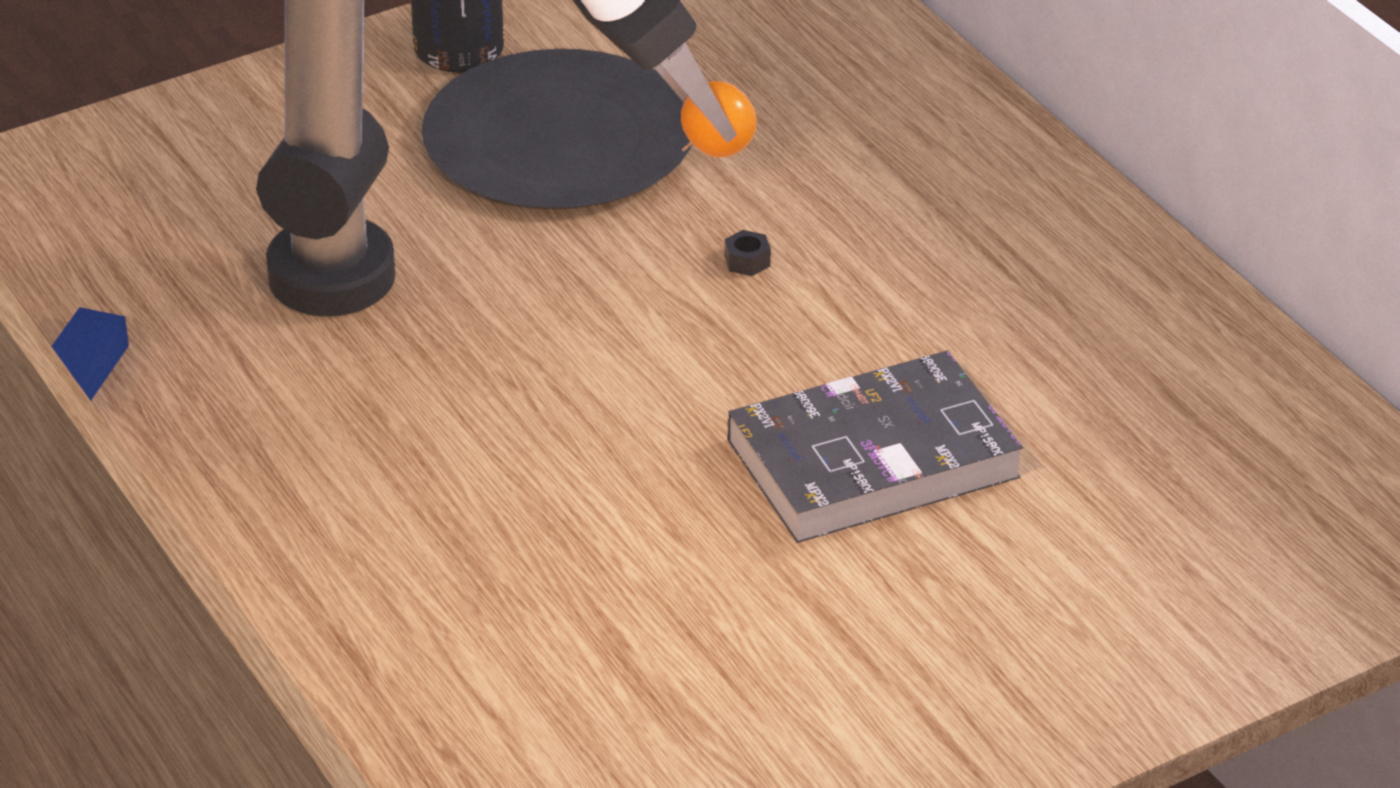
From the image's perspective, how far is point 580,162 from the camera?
10.788 feet

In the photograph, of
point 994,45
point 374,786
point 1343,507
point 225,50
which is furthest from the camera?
point 225,50

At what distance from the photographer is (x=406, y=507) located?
9.574ft

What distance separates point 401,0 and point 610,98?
50.93 inches

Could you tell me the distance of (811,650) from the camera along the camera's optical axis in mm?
2787

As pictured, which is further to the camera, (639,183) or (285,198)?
(639,183)

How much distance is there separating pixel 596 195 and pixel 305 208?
31.0 centimetres

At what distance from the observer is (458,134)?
10.865 ft

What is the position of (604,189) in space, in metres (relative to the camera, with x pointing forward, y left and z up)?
(3.242, 0.088, 0.189)

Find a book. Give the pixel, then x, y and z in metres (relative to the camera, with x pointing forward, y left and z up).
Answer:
(873,445), at (2.929, -0.145, -0.043)

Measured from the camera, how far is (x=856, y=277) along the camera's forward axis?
3.16 m

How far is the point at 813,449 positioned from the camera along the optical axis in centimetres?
292.5

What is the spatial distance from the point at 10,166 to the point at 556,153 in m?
0.51

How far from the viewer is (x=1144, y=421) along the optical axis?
3.01 metres

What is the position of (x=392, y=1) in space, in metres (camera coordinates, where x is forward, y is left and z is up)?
(4.601, 0.404, 0.516)

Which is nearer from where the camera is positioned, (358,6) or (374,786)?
(374,786)

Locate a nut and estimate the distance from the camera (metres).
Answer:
[747, 252], 3.155 metres

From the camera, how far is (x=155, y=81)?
14.625 ft

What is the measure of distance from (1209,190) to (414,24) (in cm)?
79.3
